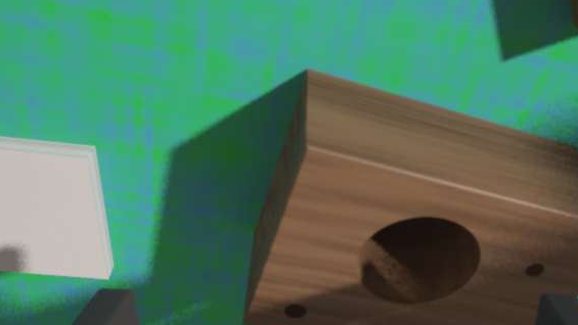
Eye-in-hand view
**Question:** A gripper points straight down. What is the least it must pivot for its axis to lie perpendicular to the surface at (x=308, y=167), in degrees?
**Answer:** Around 0 deg.

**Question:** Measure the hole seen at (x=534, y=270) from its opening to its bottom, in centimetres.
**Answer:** Around 0.3 centimetres.

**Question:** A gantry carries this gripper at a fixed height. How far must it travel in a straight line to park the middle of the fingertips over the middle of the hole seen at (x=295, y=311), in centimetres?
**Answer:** Around 2.8 centimetres.

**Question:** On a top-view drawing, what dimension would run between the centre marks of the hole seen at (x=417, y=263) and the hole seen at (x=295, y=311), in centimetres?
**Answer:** Around 3.7 centimetres.

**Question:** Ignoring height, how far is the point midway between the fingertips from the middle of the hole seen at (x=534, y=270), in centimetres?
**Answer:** Around 5.5 centimetres.

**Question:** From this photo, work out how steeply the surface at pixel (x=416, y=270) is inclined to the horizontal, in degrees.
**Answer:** Around 90 deg.

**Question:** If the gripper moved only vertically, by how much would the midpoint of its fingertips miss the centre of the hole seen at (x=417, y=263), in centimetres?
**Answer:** Around 2.4 centimetres.

